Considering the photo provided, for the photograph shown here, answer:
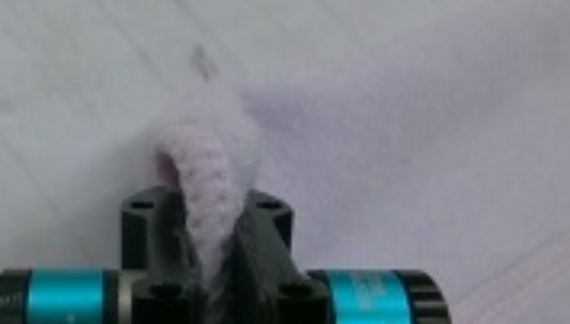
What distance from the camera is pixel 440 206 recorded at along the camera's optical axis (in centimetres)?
16.4

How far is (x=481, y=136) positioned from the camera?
189 mm

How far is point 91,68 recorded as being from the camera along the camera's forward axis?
0.14m

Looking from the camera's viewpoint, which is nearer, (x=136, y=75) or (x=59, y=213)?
(x=59, y=213)

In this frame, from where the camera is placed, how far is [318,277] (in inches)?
3.47

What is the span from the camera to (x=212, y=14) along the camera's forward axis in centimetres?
17.0

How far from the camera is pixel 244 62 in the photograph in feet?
0.54

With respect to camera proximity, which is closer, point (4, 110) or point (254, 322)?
point (254, 322)

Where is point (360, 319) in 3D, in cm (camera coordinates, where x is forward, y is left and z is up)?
(8.4, -0.8, -1.8)

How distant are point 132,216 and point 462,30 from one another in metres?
0.14

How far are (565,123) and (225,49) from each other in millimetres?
99

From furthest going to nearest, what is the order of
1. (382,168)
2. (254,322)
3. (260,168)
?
(382,168) > (260,168) > (254,322)

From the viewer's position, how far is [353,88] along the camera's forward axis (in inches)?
6.82

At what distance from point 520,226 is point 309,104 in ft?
0.19

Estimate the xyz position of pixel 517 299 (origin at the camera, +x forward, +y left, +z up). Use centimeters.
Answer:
(16.0, -4.8, -3.0)

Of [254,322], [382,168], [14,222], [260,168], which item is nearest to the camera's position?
[254,322]

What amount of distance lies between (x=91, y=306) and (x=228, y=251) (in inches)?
0.94

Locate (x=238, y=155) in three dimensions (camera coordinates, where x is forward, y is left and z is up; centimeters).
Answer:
(12.3, 0.9, 0.1)

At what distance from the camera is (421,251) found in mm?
148

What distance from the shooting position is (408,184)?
6.47 inches

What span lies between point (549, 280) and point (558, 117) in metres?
0.06

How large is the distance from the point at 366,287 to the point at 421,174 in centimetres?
8.6

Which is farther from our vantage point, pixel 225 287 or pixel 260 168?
pixel 260 168
